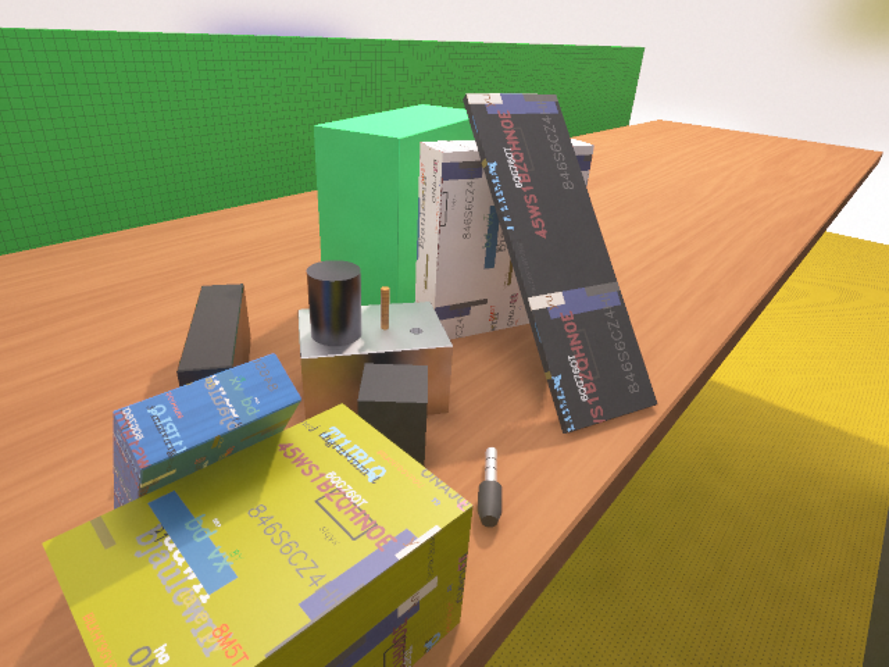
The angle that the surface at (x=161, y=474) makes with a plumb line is 34 deg.
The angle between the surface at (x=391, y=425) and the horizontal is 90 deg.
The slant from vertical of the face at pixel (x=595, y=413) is 42 deg.
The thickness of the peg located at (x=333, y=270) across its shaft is 0.030 m.
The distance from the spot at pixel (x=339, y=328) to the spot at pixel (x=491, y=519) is 0.133 m.
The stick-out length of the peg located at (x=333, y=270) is 0.041 m.
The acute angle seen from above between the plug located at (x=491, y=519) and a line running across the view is 85 deg.
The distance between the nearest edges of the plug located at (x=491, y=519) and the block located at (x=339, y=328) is 0.047 m.
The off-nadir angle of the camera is 61 deg.
